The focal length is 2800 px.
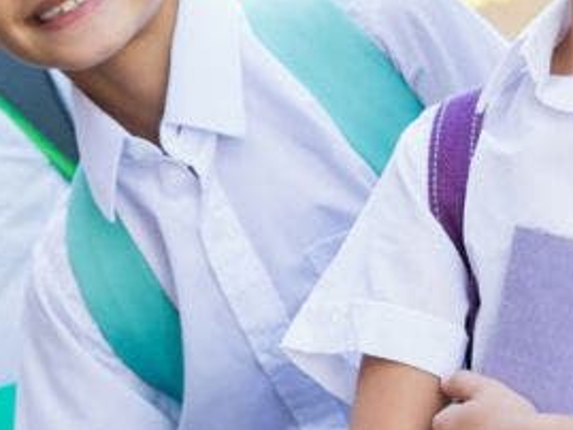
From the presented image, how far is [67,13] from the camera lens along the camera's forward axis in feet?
7.05

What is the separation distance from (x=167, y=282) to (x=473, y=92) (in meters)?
0.37

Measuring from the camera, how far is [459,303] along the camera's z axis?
1836 mm

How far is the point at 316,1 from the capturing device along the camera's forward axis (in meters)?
2.27

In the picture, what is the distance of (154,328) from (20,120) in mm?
510

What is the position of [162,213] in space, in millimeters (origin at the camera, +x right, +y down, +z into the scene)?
(-95, -1, 2155)

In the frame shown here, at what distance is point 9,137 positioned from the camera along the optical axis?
2615 mm

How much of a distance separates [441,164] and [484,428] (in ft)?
0.62

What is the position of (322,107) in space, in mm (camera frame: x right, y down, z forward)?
(28, -84, 2196)

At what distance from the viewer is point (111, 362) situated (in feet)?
7.13

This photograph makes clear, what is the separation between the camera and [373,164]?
217cm

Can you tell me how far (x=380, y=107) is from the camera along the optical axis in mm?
2209

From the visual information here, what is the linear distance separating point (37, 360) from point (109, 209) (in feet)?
0.44

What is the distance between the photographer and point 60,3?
7.04 ft

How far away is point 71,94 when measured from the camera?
2333 mm

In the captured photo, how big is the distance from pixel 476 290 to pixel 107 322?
0.40 m

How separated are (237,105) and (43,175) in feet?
1.56

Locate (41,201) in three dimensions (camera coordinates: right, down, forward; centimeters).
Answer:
(-23, -1, 260)
